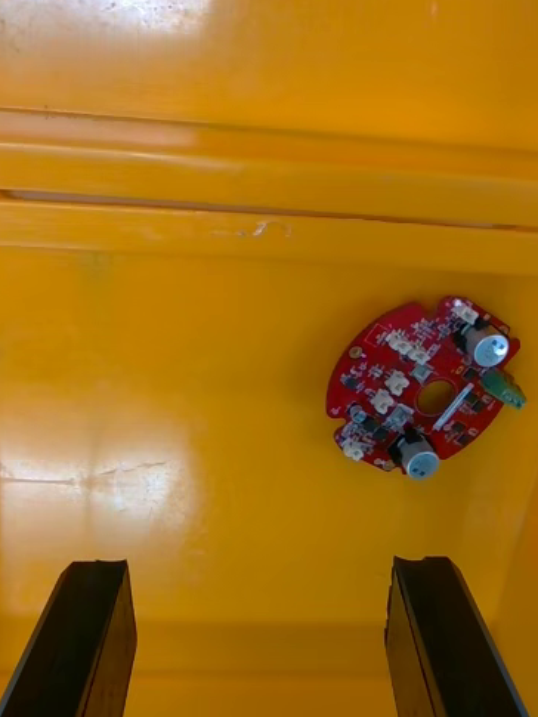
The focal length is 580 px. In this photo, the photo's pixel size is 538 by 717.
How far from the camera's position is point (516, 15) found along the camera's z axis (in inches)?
8.39

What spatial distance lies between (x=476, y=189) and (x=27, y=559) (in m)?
0.285

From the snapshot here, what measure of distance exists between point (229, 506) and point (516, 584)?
165mm

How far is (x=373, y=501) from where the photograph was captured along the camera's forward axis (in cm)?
31.0

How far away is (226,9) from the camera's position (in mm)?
208

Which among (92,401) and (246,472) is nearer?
(92,401)

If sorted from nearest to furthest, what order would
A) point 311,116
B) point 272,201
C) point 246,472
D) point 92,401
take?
1. point 272,201
2. point 311,116
3. point 92,401
4. point 246,472

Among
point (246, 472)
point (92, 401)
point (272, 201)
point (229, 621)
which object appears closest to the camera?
point (272, 201)

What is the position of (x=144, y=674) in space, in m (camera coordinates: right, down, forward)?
(-0.073, 0.184, 0.355)

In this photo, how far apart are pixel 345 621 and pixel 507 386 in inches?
6.78

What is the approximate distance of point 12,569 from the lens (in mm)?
318

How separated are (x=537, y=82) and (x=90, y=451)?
0.849 ft

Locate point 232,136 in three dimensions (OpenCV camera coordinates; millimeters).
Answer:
(-14, -89, 225)

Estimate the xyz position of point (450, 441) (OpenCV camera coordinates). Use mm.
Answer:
(89, 40, 291)

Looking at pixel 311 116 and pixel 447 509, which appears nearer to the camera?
pixel 311 116

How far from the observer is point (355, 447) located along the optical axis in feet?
0.910

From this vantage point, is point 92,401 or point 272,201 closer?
point 272,201

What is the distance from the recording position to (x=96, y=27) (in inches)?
8.18

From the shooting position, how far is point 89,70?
0.702 ft

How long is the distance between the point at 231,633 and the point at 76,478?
0.132 m

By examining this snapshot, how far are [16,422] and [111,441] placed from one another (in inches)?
1.79

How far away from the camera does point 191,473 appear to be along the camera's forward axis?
0.972 feet

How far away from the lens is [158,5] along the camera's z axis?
206mm
